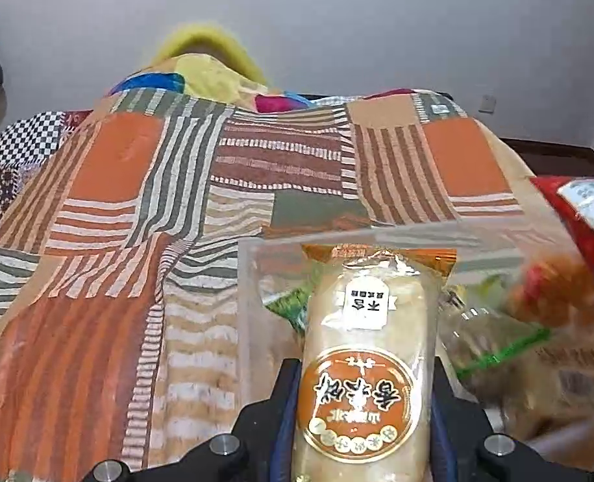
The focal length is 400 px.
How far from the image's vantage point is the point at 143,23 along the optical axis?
120.9cm

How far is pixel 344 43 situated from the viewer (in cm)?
138.1

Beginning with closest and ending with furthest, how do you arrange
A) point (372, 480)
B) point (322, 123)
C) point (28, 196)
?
point (372, 480) < point (28, 196) < point (322, 123)

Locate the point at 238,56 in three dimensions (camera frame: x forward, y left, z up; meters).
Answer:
(1.358, 0.235, 0.679)

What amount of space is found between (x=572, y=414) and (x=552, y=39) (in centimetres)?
188.8

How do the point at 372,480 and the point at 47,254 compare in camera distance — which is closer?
the point at 372,480

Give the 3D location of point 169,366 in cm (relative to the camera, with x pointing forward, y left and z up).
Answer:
(24.0, 8.5, -7.9)

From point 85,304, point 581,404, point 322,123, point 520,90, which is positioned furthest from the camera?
point 520,90

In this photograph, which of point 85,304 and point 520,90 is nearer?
point 85,304

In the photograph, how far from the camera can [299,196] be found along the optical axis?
495 millimetres

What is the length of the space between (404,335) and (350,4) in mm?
1485

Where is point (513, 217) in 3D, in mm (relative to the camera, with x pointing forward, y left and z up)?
(462, -278, 34)

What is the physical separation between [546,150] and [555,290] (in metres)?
2.04

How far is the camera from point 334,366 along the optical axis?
0.328 ft

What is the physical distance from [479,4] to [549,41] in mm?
427

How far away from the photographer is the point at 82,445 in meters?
0.21

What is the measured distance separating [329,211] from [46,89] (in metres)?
1.43

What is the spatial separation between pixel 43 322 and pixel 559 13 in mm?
2020

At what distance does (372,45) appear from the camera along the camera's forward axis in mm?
1392

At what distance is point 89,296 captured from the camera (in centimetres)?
33.5

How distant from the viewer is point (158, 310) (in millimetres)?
306

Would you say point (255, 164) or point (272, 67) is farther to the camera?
point (272, 67)

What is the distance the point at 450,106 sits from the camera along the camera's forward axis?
0.63m
